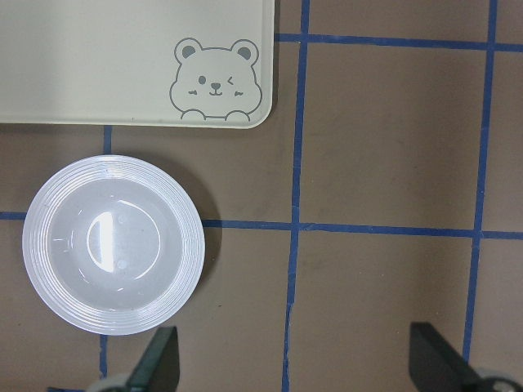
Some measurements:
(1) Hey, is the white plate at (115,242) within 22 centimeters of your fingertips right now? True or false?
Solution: False
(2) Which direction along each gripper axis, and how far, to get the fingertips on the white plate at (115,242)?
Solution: 20.5 centimeters left / 3.3 centimeters down / 32.9 centimeters forward
